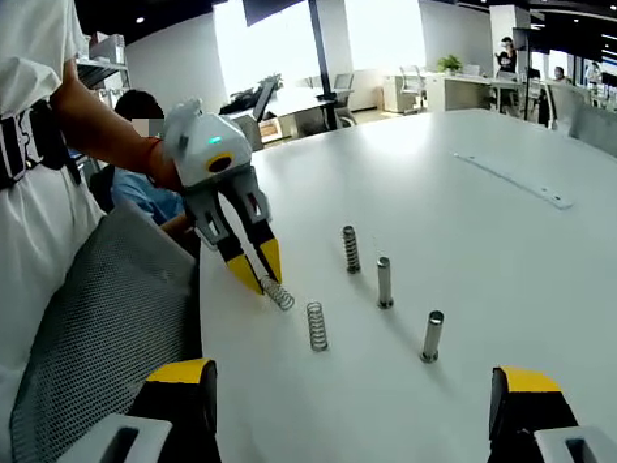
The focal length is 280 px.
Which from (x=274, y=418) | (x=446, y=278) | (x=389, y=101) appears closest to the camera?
(x=274, y=418)

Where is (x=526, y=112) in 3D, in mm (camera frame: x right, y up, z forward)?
(3004, 1738, 2749)

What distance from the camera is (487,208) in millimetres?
368

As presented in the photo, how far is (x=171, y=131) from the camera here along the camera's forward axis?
211 millimetres

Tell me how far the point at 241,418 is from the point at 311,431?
0.06m

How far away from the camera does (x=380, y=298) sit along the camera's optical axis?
10.43 inches

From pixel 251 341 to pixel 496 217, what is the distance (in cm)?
37.4

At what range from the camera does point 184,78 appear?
3.50 metres

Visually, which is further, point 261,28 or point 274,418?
point 261,28

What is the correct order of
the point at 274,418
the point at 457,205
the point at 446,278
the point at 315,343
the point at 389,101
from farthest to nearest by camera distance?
the point at 389,101
the point at 457,205
the point at 446,278
the point at 315,343
the point at 274,418

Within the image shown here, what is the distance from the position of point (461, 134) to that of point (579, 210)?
1.478 ft

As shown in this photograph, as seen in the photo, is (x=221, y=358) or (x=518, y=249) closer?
(x=221, y=358)

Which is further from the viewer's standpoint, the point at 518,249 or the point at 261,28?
the point at 261,28

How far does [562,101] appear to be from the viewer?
1028mm

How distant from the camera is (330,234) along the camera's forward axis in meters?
0.39

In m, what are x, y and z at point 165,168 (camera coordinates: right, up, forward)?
(-0.161, 0.069, 0.274)

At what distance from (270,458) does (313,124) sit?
104.60 inches

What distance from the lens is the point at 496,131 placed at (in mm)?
695

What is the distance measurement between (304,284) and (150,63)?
4.72m

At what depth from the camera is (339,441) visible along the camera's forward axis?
0.542 ft

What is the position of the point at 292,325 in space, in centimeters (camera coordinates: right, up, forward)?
(-1.8, -9.6, 27.3)

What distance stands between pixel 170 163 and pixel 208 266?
0.560ft

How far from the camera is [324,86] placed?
103.2cm
